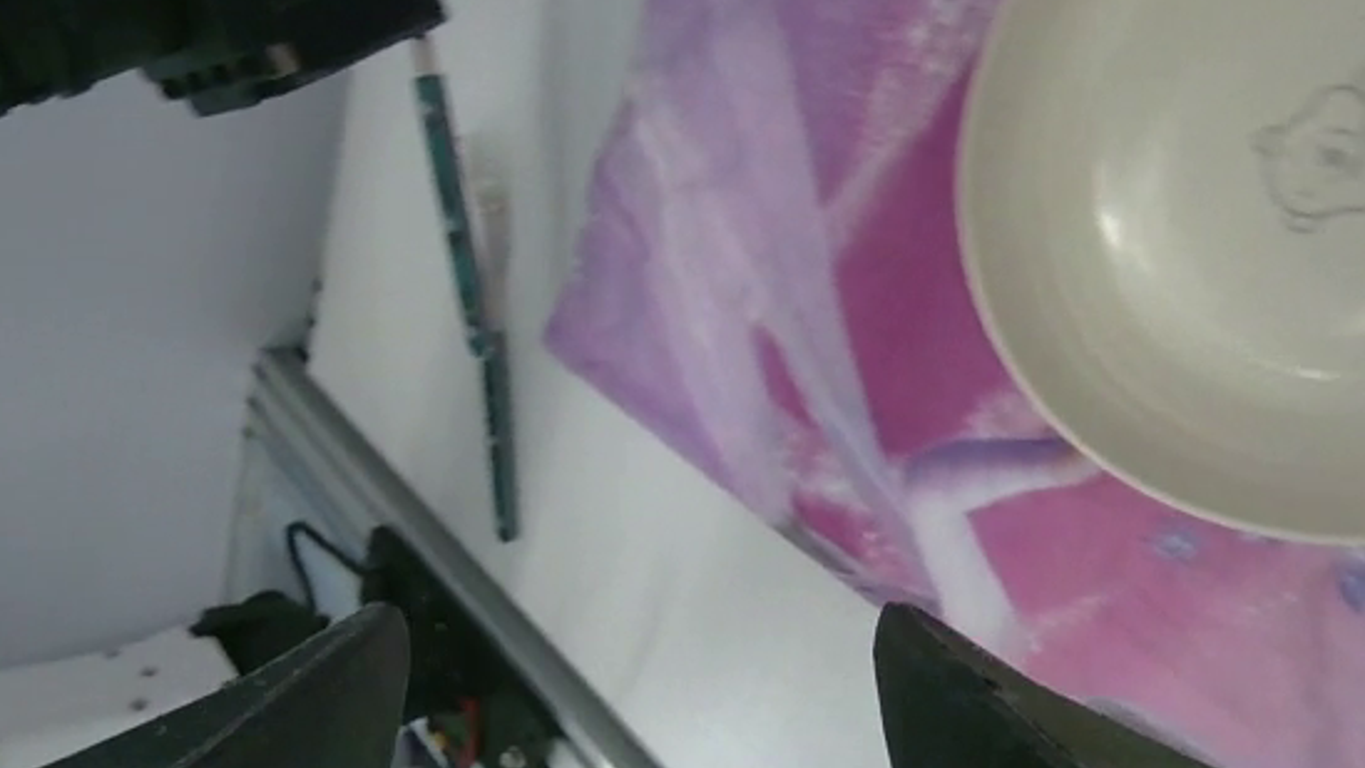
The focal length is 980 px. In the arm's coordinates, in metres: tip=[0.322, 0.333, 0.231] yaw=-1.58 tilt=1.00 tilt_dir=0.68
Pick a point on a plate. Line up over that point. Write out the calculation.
Plate: pixel (1207, 167)
Where the gripper would land: (1123, 477)
Gap right in the picture ≈ 0.016 m
Gap up in the picture ≈ 0.089 m
Picture right, in the arm's axes = (cos(yaw), sin(yaw)) = (cos(-1.58), sin(-1.58)) = (-0.009, -1.000)
Picture up, in the arm's axes = (-sin(yaw), cos(yaw)) = (1.000, -0.009)
Move = gap right × picture right + gap up × picture up = 0.016 × (-0.009, -1.000) + 0.089 × (1.000, -0.009) = (0.089, -0.017) m
Target = tip + move = (0.322, 0.333) + (0.089, -0.017) = (0.411, 0.316) m
Length of the move = √(0.089² + (-0.017)²) = 0.091 m
Lined up before the move (within 0.02 m)? 0.091 ≥ 0.02, so no
